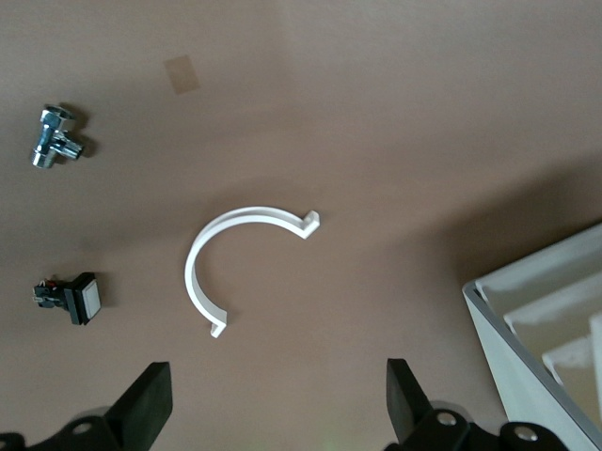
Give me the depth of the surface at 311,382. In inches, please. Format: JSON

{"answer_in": 21.1}

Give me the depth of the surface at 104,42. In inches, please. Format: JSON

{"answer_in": 12.4}

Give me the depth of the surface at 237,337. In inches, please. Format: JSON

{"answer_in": 18.9}

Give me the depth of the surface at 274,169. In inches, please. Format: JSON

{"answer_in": 15.2}

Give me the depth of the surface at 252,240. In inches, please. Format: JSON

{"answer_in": 16.5}

